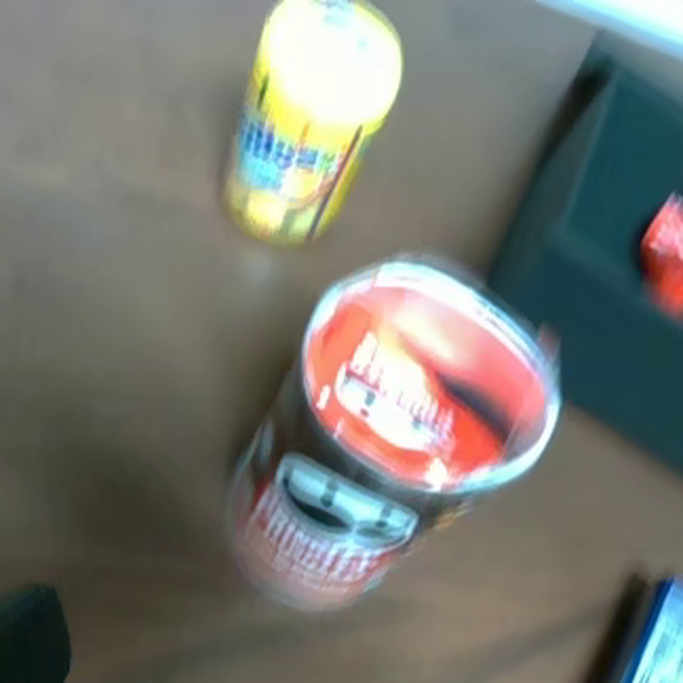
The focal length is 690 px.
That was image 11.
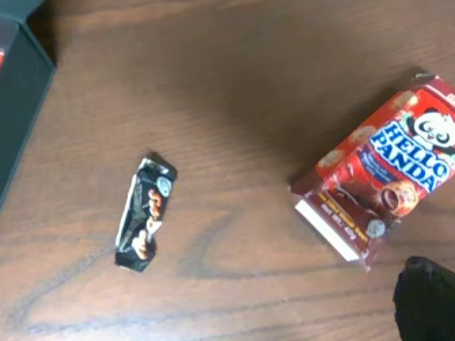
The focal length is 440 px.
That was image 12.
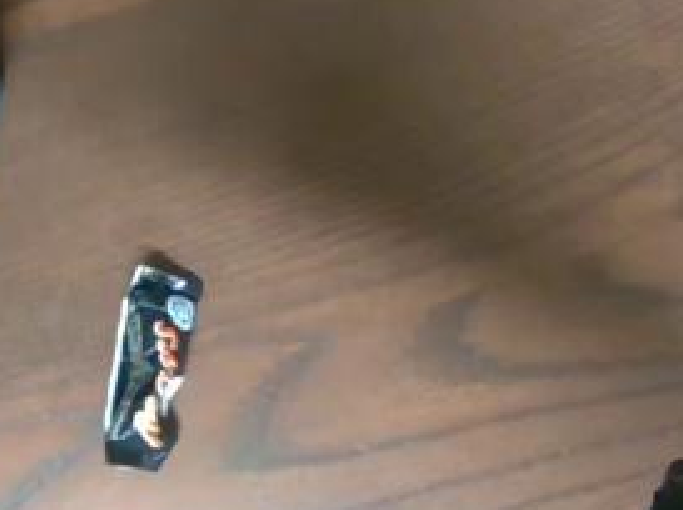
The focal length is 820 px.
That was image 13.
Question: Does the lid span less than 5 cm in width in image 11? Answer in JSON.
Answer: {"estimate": false}

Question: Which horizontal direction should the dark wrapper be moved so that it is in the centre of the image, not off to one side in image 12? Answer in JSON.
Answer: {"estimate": "right"}

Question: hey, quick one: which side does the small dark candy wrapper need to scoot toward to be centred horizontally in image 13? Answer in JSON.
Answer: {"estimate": "right"}

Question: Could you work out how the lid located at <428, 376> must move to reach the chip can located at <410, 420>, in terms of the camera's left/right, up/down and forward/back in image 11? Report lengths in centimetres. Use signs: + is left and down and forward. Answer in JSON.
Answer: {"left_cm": 0.7, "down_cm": 1.1, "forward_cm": -2.4}

